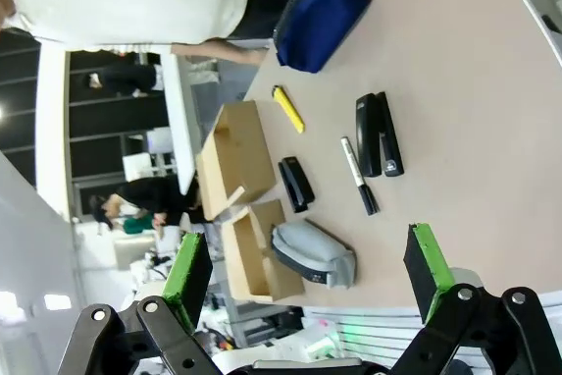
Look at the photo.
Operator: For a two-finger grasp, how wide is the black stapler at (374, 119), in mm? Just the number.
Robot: 54
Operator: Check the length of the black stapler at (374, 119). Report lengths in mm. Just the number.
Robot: 102
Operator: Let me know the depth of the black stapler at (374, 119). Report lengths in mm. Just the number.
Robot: 485
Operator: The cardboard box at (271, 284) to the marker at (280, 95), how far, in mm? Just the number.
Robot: 434
